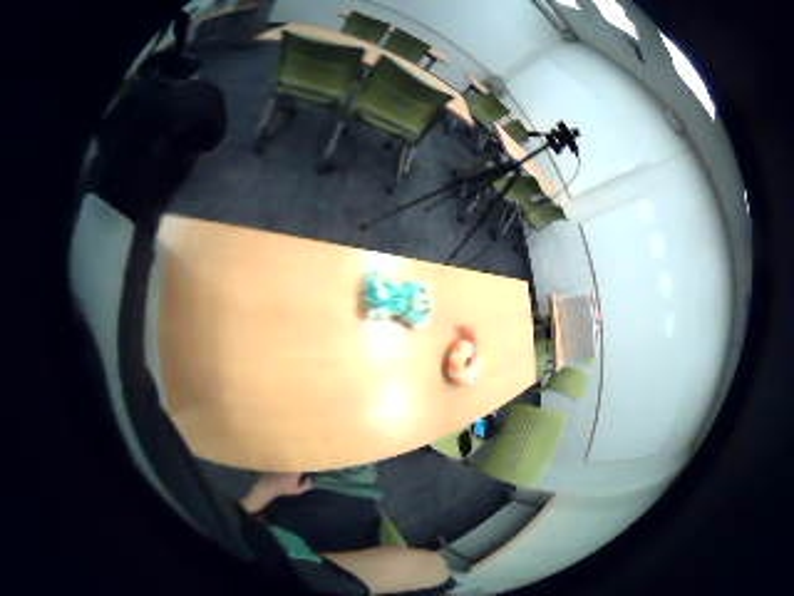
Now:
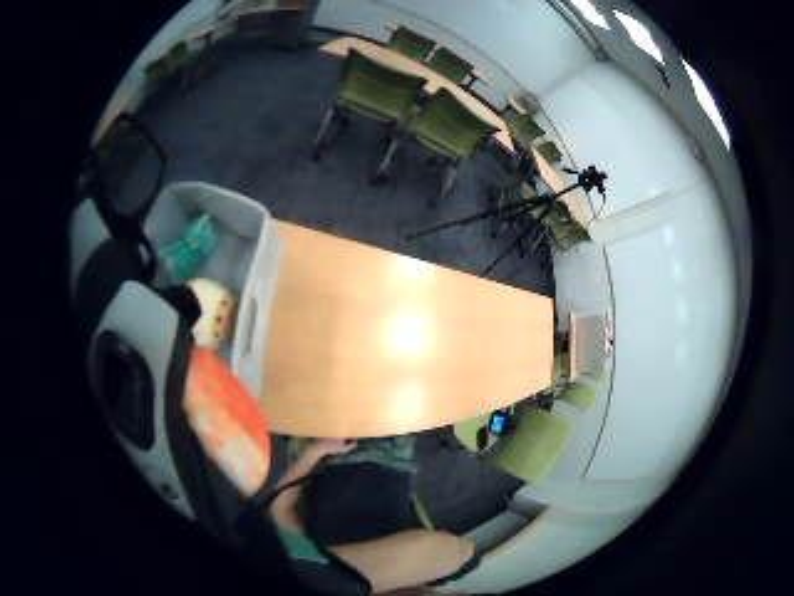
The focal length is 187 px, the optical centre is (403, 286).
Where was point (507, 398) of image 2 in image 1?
[486, 406]
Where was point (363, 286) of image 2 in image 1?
[265, 290]
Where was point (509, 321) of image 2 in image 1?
[479, 313]
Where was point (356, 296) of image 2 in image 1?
[256, 305]
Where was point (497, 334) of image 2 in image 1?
[464, 330]
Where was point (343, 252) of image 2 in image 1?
[239, 247]
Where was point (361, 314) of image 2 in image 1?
[264, 327]
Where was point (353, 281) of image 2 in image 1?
[251, 285]
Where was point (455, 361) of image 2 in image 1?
[408, 374]
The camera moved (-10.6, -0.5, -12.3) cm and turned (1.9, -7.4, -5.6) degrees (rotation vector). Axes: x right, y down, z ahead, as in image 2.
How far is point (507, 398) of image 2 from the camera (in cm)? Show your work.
Match in image 1: (486, 406)
Lens distortion: too large to triangulate
Estimated depth ≈ 57.6 cm
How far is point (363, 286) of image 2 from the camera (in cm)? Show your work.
Match in image 1: (265, 290)
Lens distortion: too large to triangulate
Estimated depth ≈ 42.3 cm
